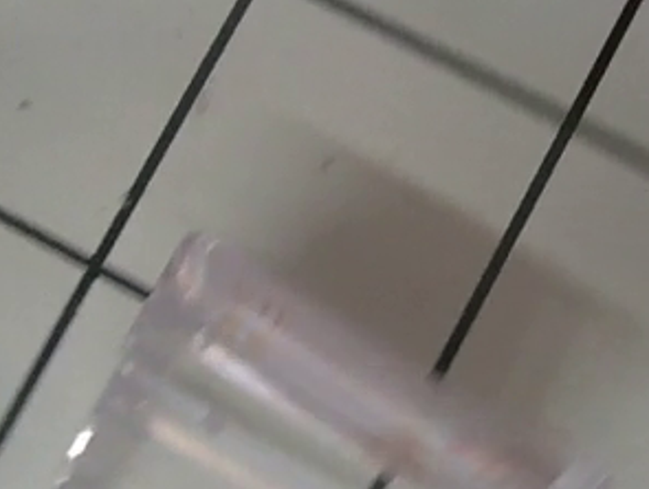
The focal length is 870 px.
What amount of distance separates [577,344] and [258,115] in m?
0.110

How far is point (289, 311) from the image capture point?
0.242 metres

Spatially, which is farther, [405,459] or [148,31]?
[148,31]

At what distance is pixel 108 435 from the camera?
0.238 m

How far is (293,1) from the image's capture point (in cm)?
25.8

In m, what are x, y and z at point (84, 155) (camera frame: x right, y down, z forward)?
(-0.069, -0.025, 0.253)

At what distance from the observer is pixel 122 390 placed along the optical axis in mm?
240

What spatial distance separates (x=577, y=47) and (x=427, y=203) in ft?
0.205

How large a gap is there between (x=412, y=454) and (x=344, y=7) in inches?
5.06

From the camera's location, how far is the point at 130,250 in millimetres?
247

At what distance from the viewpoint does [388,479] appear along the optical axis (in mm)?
232

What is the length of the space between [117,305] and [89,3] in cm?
8.9

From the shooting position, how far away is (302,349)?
24.0cm

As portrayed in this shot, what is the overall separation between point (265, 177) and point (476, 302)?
0.069 meters

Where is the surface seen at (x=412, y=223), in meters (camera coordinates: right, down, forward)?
(0.025, -0.006, 0.246)

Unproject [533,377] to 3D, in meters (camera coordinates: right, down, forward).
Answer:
(0.058, 0.037, 0.237)

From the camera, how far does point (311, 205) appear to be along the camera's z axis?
0.812 feet

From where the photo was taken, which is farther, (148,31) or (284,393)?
(148,31)

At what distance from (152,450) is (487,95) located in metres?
0.137

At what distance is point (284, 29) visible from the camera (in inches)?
10.11
